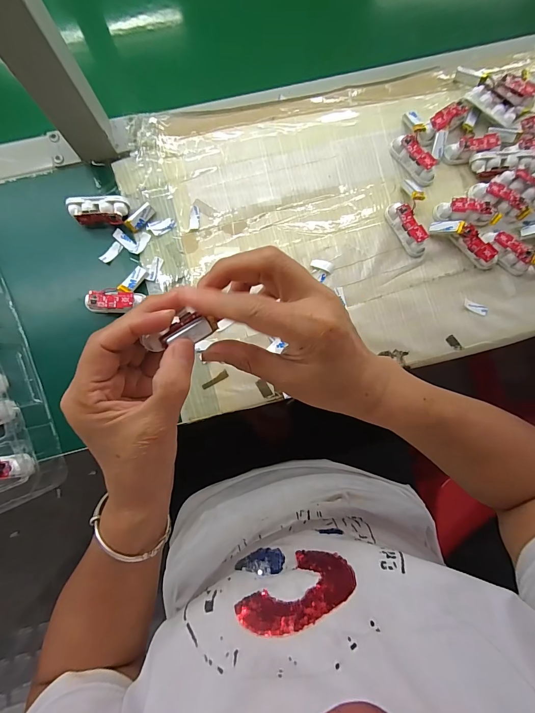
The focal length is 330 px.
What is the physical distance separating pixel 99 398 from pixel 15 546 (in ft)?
4.052

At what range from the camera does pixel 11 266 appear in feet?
1.133

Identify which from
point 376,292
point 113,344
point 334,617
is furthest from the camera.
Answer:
point 376,292

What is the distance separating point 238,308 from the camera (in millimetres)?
190

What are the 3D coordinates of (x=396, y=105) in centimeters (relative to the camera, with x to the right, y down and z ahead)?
(14.7, -28.8, 37.4)

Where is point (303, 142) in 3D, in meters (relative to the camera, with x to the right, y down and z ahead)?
(0.041, -0.241, 0.367)

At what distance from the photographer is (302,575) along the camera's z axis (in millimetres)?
260

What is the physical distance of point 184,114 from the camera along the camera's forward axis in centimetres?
35.8

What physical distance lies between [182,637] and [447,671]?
6.84 inches

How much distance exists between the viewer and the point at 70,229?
35.7 centimetres

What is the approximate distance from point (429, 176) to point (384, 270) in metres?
0.116

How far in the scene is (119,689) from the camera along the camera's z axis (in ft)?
0.783

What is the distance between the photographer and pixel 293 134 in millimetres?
366

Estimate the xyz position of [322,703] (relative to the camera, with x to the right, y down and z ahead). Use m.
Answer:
(0.031, 0.192, 0.181)

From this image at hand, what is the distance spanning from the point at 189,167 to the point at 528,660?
47.4cm

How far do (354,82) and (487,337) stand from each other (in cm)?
32.7

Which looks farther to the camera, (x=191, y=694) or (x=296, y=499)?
(x=296, y=499)

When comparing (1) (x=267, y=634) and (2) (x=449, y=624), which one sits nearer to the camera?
(2) (x=449, y=624)

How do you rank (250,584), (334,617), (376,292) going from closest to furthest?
(334,617)
(250,584)
(376,292)

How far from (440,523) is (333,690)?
0.532m

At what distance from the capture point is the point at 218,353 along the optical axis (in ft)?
0.705

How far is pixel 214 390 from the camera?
0.341 meters

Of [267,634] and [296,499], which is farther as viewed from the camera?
[296,499]
